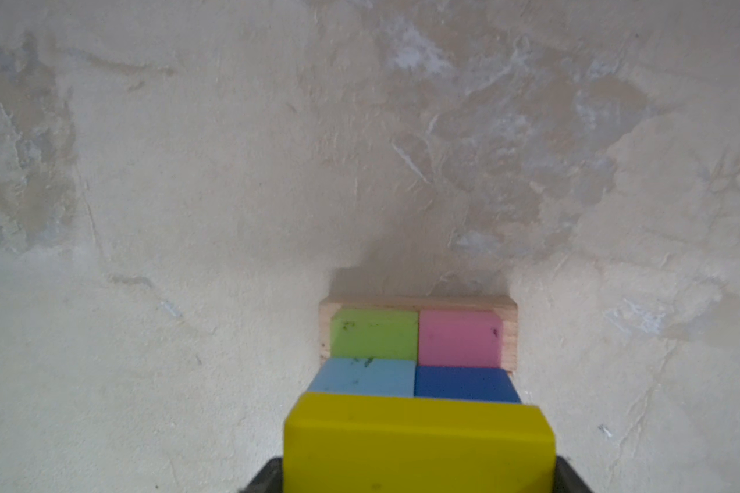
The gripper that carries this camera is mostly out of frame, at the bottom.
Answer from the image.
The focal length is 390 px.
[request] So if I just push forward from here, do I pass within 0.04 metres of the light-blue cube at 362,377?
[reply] yep
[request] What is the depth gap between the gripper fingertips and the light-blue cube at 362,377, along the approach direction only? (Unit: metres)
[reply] 0.031 metres
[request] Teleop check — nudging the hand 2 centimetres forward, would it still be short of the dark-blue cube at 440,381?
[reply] yep
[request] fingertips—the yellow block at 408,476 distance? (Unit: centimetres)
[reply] 0.8 centimetres
